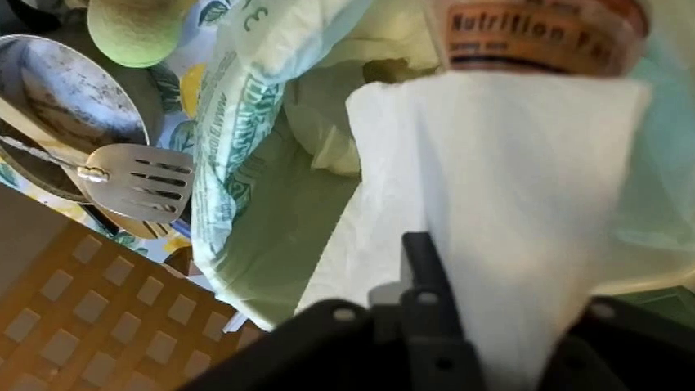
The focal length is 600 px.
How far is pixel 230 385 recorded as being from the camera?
0.320ft

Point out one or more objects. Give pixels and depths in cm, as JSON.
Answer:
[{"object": "red-banded can", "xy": [532, 14], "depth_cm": 16.4}, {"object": "lattice-back chair", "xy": [77, 328], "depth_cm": 79.5}, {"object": "slotted spatula", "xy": [139, 183], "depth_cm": 50.1}, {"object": "small pan", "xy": [58, 89], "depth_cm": 53.9}]

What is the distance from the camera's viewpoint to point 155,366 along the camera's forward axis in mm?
832

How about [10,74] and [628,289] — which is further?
[10,74]

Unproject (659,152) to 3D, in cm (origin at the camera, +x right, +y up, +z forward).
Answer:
(12.4, 1.7, 24.3)

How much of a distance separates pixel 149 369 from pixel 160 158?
0.445m

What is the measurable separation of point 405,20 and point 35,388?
68.2 centimetres

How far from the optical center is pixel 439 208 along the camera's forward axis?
0.151 meters

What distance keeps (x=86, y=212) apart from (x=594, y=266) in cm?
59.4

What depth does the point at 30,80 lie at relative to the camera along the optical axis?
0.540 m

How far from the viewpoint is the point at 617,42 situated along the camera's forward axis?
169mm

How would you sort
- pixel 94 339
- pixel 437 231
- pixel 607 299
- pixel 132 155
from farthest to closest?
pixel 94 339, pixel 132 155, pixel 437 231, pixel 607 299

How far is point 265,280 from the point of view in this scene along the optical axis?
0.358 metres

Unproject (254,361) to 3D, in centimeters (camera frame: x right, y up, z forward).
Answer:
(-1.6, -2.9, 10.4)

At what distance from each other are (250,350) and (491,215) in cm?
6.5

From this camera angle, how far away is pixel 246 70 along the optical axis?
0.259 meters

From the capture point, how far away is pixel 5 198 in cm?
147.7

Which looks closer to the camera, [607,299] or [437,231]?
[607,299]
